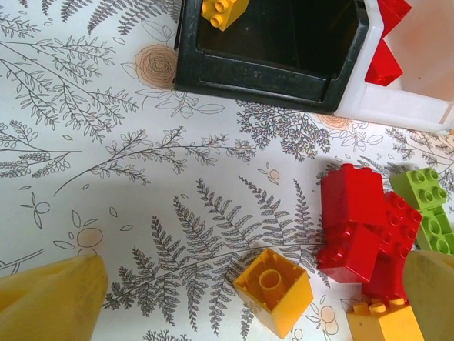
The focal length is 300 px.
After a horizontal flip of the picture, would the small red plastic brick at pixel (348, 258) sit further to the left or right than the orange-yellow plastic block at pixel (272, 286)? Left.
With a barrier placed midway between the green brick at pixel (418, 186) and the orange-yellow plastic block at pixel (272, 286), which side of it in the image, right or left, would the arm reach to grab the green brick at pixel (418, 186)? Right.
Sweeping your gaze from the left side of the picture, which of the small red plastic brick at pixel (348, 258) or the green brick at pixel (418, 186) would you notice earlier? The small red plastic brick.
